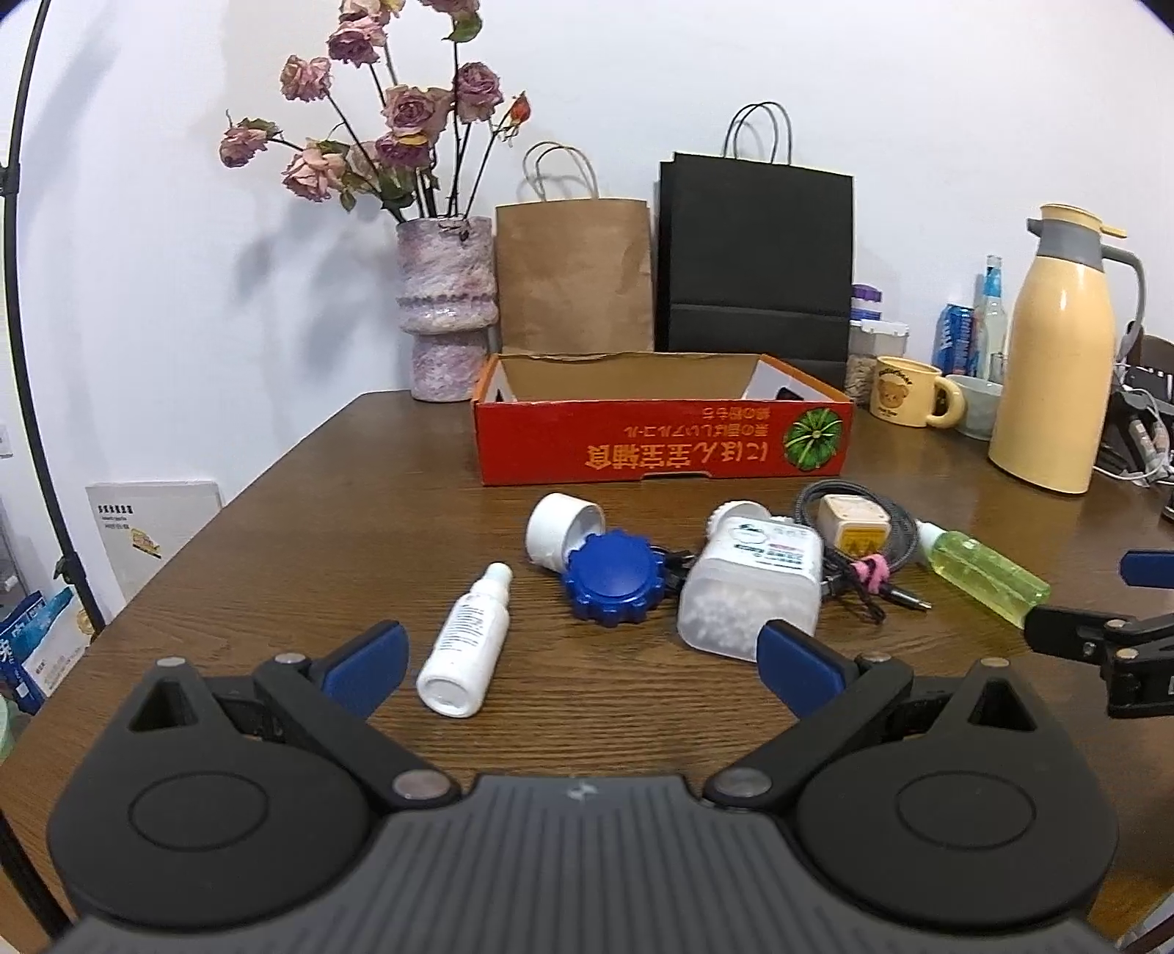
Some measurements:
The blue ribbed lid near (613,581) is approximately 5 centimeters in width.
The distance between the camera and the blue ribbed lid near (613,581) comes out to 28 centimeters.
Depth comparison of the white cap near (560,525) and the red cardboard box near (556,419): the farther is the red cardboard box.
